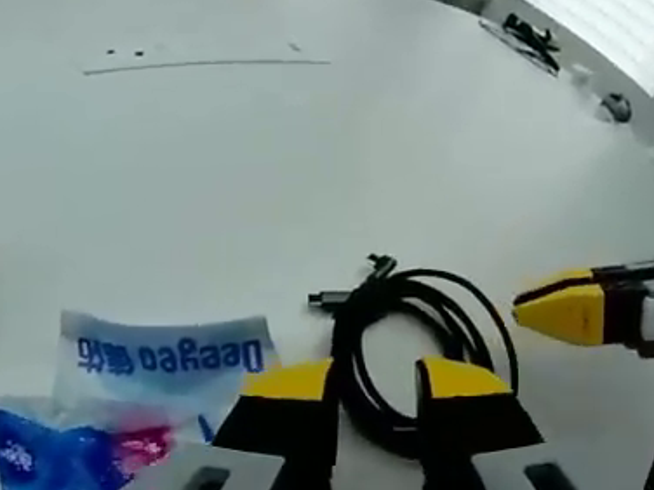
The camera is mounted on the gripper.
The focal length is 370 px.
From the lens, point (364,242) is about 25.7 centimetres away.
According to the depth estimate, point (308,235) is 24.5 centimetres from the camera.
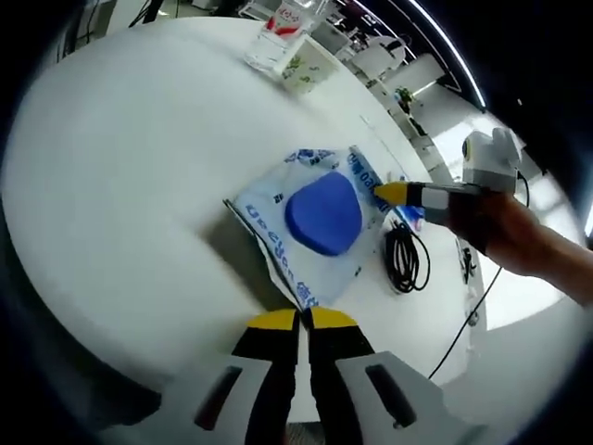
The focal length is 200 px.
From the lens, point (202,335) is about 9.0 centimetres away.
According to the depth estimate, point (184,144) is 12.3 centimetres from the camera.
